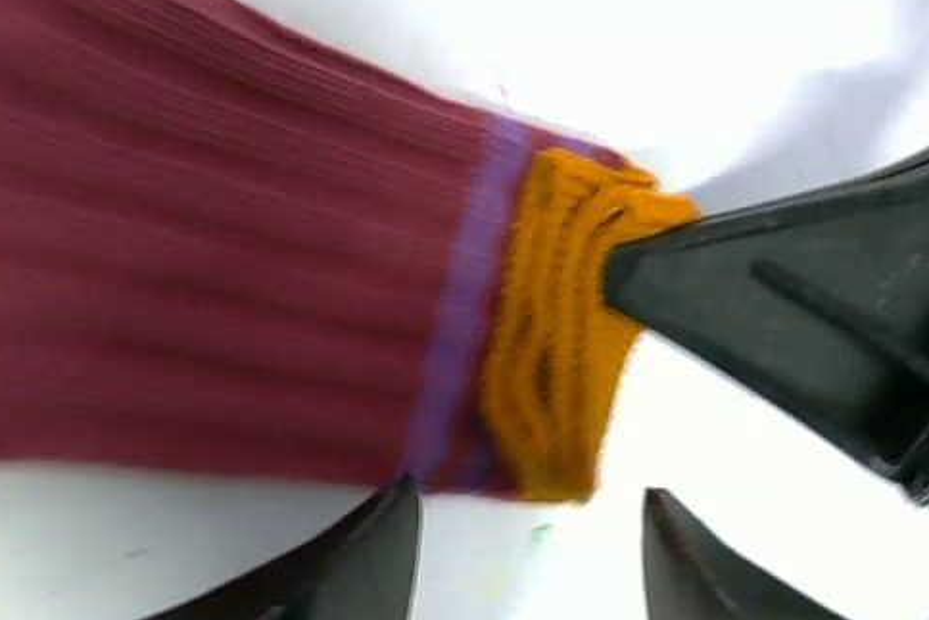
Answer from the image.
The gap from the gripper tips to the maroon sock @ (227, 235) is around 3 inches.
